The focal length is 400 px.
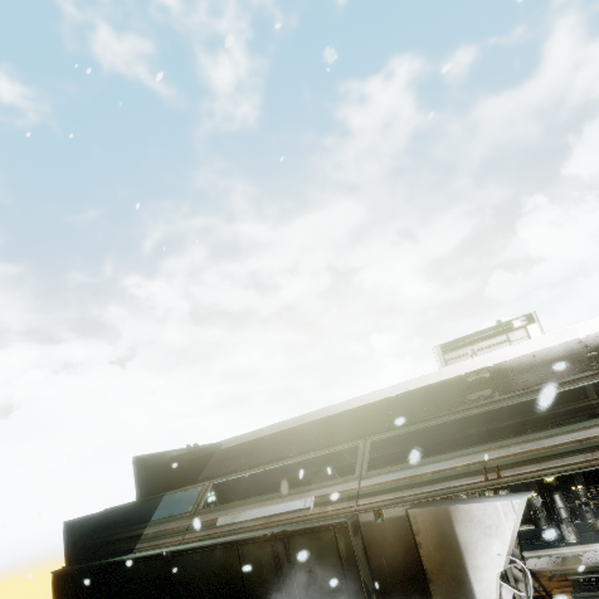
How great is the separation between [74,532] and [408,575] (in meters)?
7.80

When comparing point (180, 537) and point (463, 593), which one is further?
point (180, 537)

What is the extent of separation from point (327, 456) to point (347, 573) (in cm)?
803

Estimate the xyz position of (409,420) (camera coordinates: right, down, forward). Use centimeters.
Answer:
(201, 226, 699)

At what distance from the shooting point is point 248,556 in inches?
231

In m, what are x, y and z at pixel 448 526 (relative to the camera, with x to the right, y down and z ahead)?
(1.65, 2.54, 4.13)

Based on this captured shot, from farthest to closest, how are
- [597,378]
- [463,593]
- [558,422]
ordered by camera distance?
[558,422] > [597,378] > [463,593]

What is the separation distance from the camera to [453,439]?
36.6 ft

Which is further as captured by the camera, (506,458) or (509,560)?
(506,458)

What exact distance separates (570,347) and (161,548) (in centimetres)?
795

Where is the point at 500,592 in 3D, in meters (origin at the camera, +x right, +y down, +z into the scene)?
(2.13, 3.14, 3.87)

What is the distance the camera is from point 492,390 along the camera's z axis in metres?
6.45

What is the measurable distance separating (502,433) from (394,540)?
7.28 meters

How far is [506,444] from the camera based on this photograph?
4.79m

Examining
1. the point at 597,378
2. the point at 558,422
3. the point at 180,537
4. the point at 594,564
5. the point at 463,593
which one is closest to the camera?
the point at 463,593

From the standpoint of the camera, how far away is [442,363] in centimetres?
1032

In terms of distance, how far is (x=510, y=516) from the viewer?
11.8ft

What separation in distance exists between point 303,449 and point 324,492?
2.15m

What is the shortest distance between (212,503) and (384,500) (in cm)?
793

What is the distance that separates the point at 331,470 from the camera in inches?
518

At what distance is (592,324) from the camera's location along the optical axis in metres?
6.51

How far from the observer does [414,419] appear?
6.94 m

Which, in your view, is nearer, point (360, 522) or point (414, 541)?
point (414, 541)
